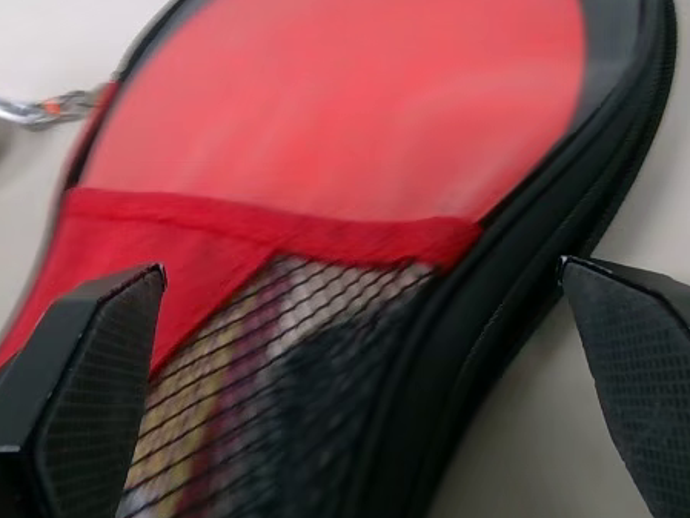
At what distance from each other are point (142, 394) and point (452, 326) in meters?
0.052

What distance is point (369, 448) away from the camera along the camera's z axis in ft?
0.300

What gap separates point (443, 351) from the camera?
104mm

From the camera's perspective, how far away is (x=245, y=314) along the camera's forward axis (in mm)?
123

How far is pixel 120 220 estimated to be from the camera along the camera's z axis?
0.162 m

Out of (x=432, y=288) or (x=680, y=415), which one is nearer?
(x=680, y=415)

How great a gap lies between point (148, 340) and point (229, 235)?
0.048 metres

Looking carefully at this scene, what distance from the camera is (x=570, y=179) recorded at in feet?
0.383

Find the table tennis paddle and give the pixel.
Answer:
(222, 461)

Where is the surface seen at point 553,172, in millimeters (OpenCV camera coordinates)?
(40, -16, 118)

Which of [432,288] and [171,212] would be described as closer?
[432,288]

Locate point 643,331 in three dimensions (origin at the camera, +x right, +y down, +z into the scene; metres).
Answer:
(0.039, 0.009, 0.083)

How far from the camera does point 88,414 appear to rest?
6.8 cm

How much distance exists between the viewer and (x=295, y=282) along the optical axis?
12.3 centimetres

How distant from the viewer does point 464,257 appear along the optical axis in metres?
0.110

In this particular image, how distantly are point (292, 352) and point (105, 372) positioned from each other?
0.148 feet

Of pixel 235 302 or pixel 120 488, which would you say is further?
pixel 235 302
